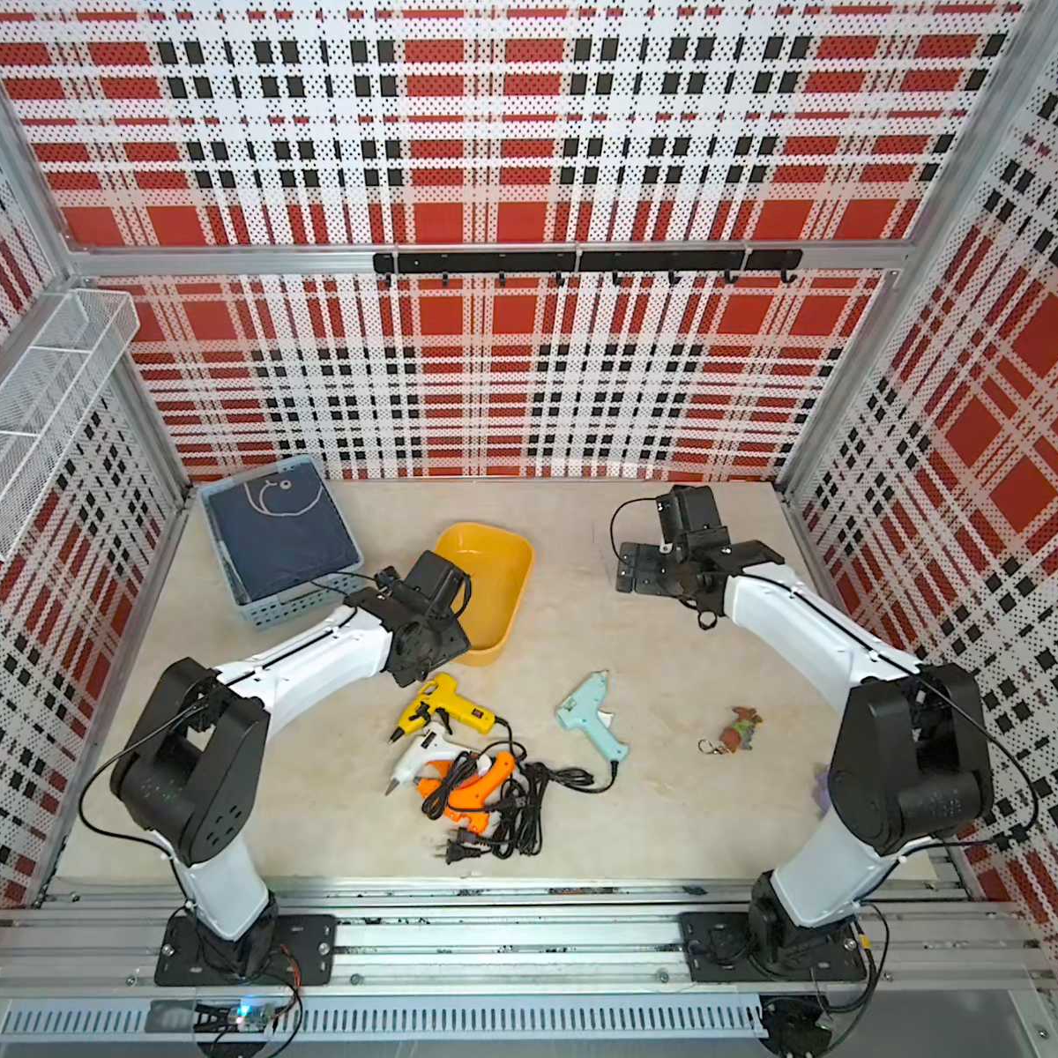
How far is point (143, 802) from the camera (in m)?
0.48
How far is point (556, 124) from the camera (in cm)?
79.9
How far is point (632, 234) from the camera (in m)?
0.91
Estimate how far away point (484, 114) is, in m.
0.79
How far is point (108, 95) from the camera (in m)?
0.77
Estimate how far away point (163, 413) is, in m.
1.15
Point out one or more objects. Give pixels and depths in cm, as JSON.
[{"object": "aluminium base rail", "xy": [416, 964], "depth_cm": 74.2}, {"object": "dark blue folded cloth", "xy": [278, 531], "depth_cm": 108.2}, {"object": "red green toy keychain", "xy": [738, 735], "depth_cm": 90.4}]
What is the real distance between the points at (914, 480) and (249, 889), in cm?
102.7
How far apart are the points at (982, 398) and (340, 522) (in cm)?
91.4
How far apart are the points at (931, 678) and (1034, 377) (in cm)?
50.8
